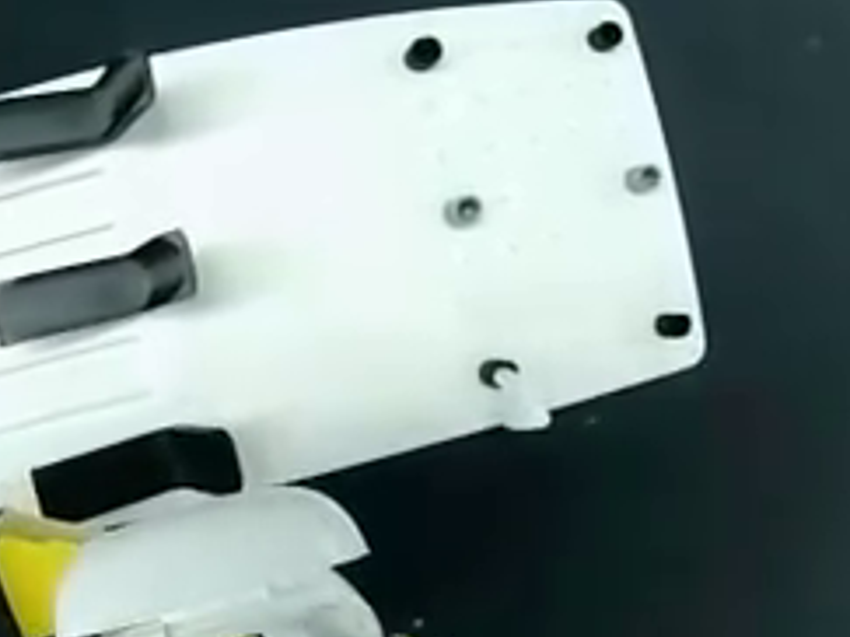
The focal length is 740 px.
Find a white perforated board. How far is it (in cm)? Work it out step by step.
Pixel: (351, 309)
Edges: (252, 40), (338, 466)
Apparent size = √((338 - 252)² + (466 - 40)²) = 435 px
Actual size ≈ 15.7 cm
Distance from the camera = focal length · actual size / apparent size = 740 · 15.7 / 435 = 26.7 cm
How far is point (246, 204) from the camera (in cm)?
25.1
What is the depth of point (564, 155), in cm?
27.0
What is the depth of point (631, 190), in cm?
27.5
